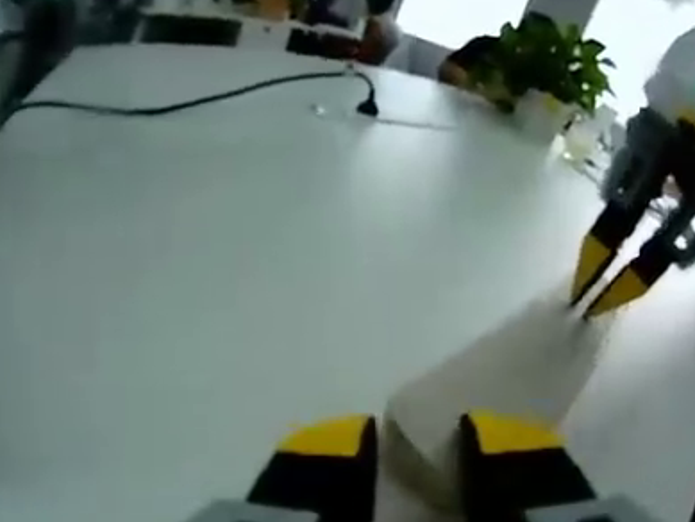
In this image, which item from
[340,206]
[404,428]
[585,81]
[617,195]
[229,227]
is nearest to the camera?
[404,428]

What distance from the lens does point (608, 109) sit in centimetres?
120.1

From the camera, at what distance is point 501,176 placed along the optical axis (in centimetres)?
48.5

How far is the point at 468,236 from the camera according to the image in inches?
12.20

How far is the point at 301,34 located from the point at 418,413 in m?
3.15

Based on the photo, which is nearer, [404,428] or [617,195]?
[404,428]

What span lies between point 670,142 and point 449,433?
19.1 cm

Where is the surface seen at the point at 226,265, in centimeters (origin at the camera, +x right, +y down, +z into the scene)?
(-7.1, 0.3, 21.0)

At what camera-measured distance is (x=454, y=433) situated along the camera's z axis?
0.12 metres

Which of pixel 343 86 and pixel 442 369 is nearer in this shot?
pixel 442 369

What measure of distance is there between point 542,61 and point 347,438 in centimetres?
108.9

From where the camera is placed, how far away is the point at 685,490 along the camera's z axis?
0.12 m

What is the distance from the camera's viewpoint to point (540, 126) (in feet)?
2.84

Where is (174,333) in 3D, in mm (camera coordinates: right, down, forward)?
(-84, 34, 163)

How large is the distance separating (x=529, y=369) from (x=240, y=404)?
134mm

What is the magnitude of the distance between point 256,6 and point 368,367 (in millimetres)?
2958

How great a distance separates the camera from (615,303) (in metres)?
0.18

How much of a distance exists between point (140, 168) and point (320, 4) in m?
3.04

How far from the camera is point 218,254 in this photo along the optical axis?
0.21m

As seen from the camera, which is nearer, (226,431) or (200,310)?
(226,431)

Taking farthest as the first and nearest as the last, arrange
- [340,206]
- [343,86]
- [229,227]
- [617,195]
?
[343,86]
[340,206]
[229,227]
[617,195]

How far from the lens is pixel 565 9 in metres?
1.98

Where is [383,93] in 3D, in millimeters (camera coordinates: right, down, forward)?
(66, -357, 744)
